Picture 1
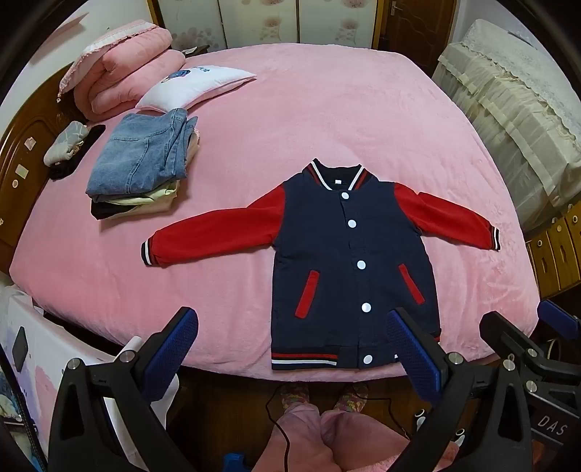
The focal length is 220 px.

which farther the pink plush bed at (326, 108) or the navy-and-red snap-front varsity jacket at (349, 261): the pink plush bed
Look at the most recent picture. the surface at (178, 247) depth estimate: 418 mm
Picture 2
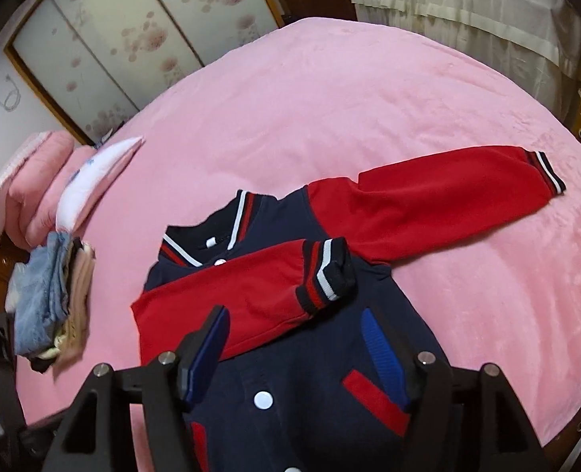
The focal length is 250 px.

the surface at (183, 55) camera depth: 1464 mm
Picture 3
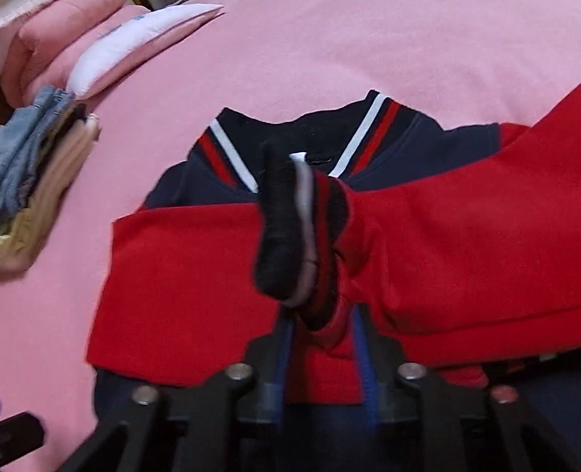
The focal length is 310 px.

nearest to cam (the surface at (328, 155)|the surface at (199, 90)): the surface at (328, 155)
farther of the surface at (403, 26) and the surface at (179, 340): the surface at (403, 26)
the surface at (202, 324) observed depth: 161 mm
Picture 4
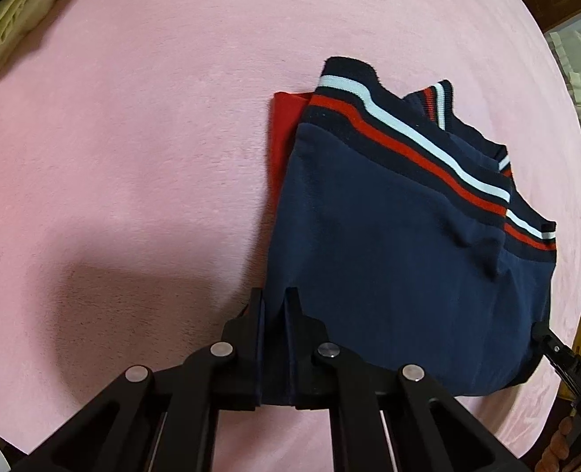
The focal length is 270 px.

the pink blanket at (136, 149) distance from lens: 128 mm
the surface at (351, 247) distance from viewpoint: 125 mm
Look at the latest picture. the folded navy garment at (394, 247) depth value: 133 mm
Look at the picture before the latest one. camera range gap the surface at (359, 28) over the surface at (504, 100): 131 mm
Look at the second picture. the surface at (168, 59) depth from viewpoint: 1443 mm
